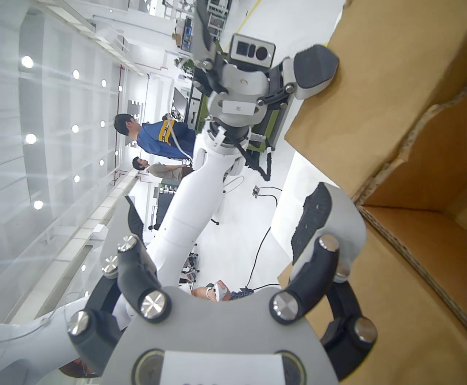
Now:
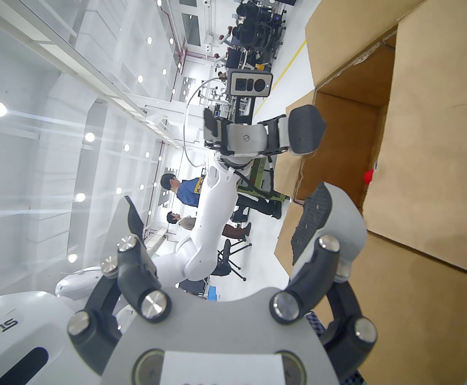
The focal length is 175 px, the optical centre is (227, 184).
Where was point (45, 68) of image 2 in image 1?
out of view
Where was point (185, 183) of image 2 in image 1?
[146, 127]
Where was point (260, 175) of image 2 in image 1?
hidden
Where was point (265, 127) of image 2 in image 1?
moved
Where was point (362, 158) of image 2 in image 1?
out of view
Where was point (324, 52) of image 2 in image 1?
out of view
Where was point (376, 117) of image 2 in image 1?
out of view
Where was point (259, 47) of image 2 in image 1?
out of view
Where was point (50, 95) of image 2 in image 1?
out of view
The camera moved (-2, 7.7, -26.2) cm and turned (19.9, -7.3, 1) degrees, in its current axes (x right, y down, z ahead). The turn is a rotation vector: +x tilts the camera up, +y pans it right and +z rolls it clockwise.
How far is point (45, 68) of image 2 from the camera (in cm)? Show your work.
In image 1: out of view, so can't triangulate
Depth ≈ 289.1 cm
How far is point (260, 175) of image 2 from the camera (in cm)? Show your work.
In image 1: hidden, so can't triangulate
Depth ≈ 187.9 cm
